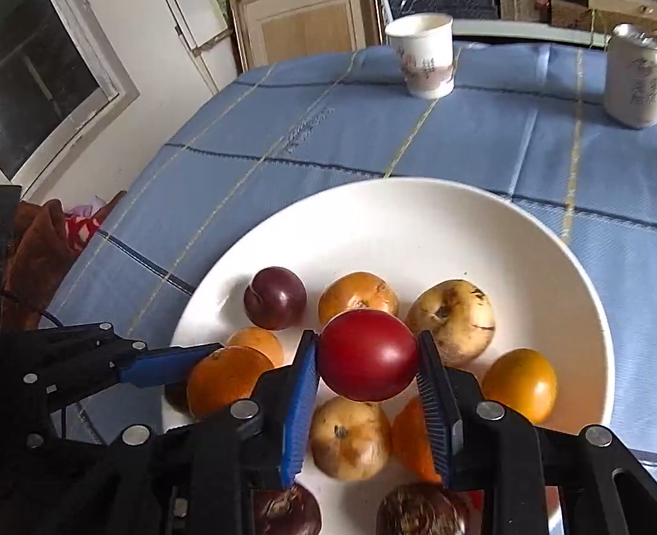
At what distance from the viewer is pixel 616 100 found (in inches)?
9.35

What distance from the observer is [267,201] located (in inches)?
13.55

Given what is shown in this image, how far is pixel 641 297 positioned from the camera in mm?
168

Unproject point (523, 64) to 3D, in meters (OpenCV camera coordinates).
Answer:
(0.227, -0.241, 0.343)

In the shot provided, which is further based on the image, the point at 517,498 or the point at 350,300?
the point at 350,300

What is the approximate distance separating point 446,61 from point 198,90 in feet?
4.227

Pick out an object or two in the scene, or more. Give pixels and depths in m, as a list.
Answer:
- plate [425, 224]: 0.242 m
- red tomato [369, 353]: 0.109 m

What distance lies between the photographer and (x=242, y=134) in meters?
0.450

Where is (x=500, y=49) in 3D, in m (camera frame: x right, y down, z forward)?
(0.213, -0.278, 0.370)

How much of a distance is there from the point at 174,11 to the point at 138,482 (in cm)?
155.0

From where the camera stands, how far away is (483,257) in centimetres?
21.6

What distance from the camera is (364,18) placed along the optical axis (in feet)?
3.292

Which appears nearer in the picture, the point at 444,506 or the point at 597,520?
the point at 597,520

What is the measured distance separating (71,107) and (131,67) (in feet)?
0.875

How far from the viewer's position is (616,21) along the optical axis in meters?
0.635

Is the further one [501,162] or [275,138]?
[275,138]

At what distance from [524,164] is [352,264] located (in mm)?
167

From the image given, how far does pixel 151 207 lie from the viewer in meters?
0.413
